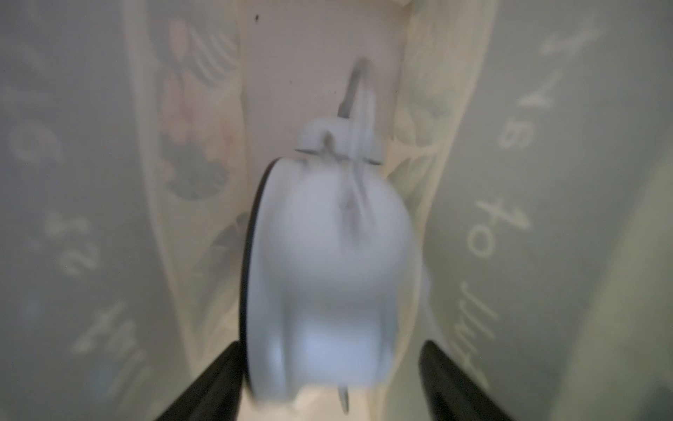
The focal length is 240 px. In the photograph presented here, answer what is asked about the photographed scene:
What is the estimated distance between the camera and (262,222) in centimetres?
9.0

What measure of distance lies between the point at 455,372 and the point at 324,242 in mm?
57

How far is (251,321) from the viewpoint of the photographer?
8.4 cm

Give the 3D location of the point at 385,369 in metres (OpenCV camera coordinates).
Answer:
(0.020, 0.054, 0.088)

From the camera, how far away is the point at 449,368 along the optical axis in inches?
3.00

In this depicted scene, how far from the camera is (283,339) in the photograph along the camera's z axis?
0.279ft

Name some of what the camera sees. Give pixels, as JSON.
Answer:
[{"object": "thin wire handle", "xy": [359, 91]}]

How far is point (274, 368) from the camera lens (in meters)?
0.09

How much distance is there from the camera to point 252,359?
3.34 inches

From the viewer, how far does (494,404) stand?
0.06 metres

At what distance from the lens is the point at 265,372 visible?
0.08 m

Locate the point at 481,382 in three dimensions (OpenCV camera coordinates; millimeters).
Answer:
(70, 74, 110)
